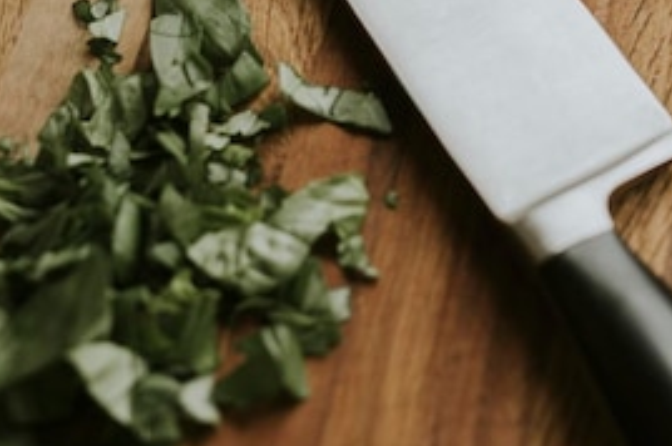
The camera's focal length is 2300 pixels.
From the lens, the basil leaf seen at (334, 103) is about 17 in away.
